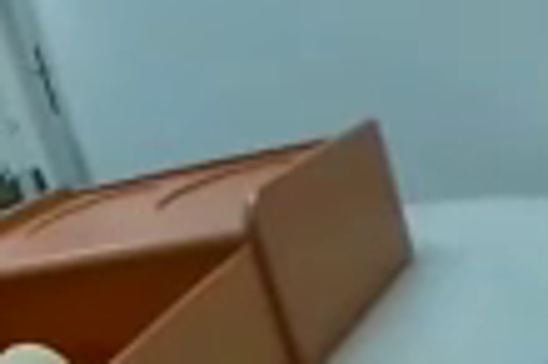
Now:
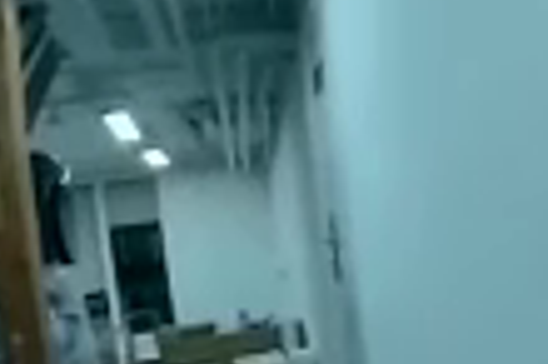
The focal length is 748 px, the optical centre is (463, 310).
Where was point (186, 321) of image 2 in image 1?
out of view
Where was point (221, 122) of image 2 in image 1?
out of view
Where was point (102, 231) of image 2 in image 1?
out of view
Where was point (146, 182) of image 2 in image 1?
out of view
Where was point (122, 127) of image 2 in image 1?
out of view
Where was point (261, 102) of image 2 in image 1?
out of view
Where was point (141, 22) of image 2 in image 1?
out of view
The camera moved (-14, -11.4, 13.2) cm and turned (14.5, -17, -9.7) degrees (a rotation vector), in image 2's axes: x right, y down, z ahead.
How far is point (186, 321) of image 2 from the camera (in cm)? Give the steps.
Same point in image 1: out of view, so can't triangulate
Depth ≈ 412.0 cm
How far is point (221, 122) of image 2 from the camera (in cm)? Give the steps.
Same point in image 1: out of view, so can't triangulate
Depth ≈ 416.0 cm
